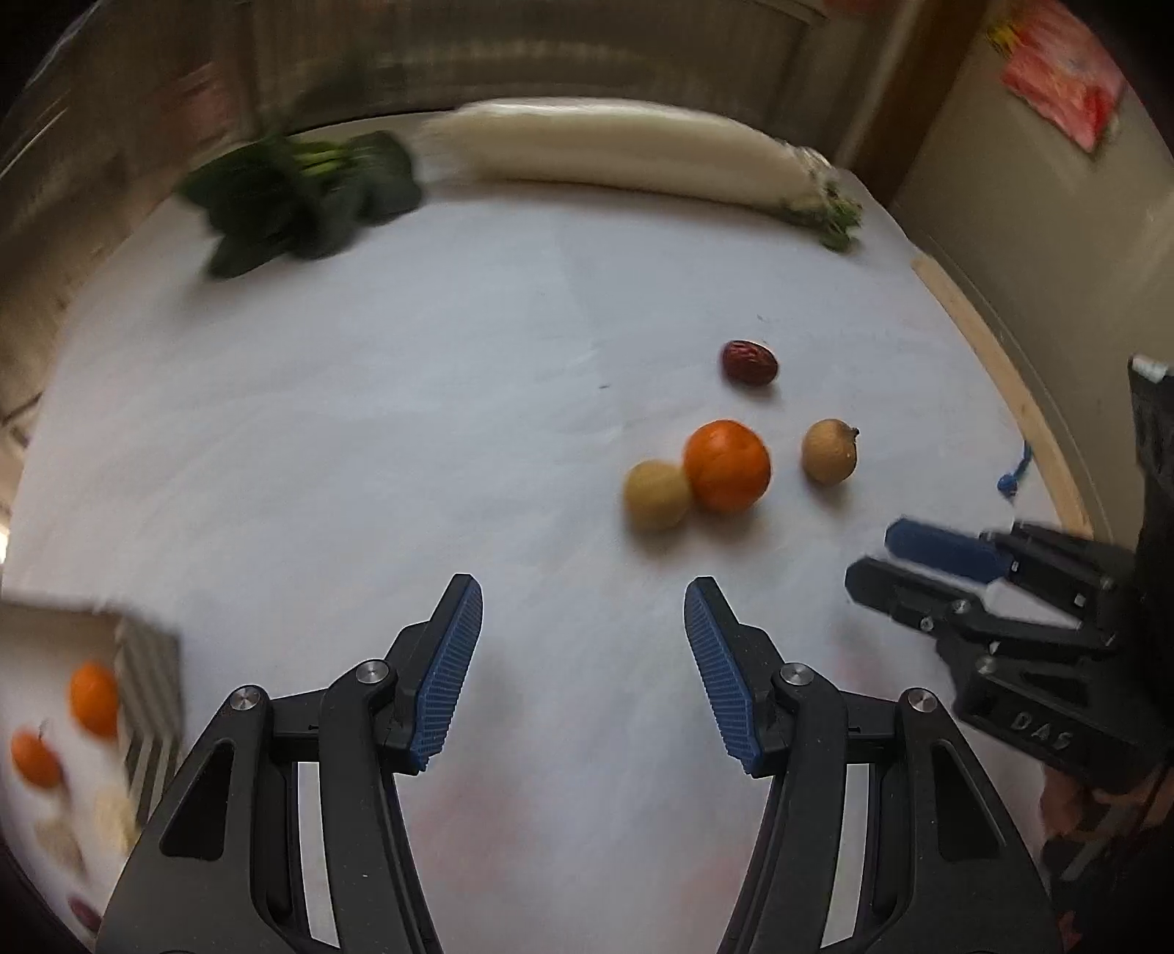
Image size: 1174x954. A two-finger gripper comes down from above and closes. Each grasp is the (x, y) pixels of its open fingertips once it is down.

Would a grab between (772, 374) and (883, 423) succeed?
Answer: No

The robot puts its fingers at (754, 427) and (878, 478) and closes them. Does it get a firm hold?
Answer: Yes

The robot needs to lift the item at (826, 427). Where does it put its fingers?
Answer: [[785, 418], [854, 502]]

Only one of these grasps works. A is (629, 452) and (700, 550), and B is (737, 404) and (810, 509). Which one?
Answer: A

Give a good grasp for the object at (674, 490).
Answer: [[655, 430], [726, 555]]

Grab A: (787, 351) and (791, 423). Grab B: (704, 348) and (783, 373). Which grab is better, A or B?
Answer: B

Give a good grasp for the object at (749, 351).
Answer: [[743, 335], [748, 411]]

